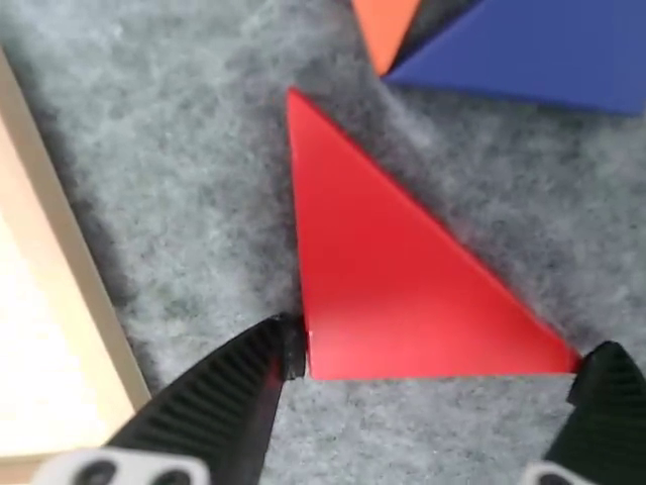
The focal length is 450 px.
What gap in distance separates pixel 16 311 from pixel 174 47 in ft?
0.260

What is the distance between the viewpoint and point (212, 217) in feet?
0.341

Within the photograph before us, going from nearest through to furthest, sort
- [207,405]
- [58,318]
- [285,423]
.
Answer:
[207,405] → [58,318] → [285,423]

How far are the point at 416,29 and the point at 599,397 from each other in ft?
0.259

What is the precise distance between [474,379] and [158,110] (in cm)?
10.2

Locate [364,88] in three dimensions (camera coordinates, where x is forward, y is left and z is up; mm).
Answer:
(90, -6, 30)

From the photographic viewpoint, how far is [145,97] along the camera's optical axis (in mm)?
92

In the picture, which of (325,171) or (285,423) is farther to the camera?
(285,423)

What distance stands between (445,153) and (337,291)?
1.49 inches

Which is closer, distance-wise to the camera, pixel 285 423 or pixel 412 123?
pixel 412 123

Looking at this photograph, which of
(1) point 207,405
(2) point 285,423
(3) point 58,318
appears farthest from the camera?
(2) point 285,423

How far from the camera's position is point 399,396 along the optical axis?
0.416 ft

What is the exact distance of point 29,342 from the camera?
120 mm

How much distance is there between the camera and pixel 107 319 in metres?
0.113

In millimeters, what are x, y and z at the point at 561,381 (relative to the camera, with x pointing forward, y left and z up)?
(122, -61, -37)

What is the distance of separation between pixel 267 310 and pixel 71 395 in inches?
2.53

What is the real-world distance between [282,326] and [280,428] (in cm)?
4.2

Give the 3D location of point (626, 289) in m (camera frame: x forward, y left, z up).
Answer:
(0.109, -0.070, -0.011)

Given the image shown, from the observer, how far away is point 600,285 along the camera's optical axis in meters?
0.109

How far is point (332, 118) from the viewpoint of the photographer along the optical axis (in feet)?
0.305

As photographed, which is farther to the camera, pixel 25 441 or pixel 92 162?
pixel 25 441

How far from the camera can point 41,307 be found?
0.115 m

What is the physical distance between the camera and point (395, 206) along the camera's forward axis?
96 mm
